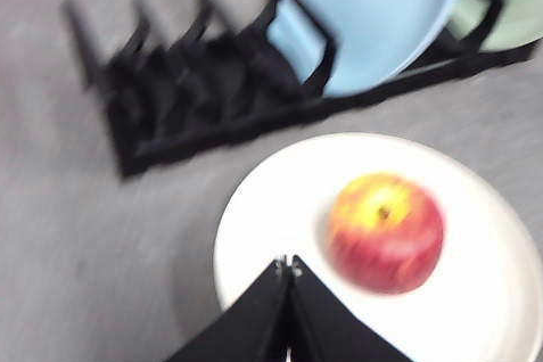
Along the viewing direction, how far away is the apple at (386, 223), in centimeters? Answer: 30.2cm
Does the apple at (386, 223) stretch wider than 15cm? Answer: No
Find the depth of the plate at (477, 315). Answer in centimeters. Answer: 31.6cm
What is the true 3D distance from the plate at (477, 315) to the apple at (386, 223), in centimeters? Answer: 8.3cm
